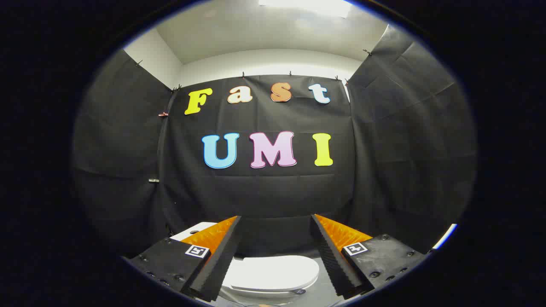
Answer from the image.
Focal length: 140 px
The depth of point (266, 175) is 105.5 cm.
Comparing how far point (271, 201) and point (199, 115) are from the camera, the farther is point (199, 115).
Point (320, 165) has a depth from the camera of 110.3 cm.
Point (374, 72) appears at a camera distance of 80.6 cm.
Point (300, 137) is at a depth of 117.6 cm.
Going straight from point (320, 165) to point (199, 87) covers 176.8 cm.
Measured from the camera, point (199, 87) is 136.4 cm away.
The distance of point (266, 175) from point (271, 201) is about 23.1 cm.
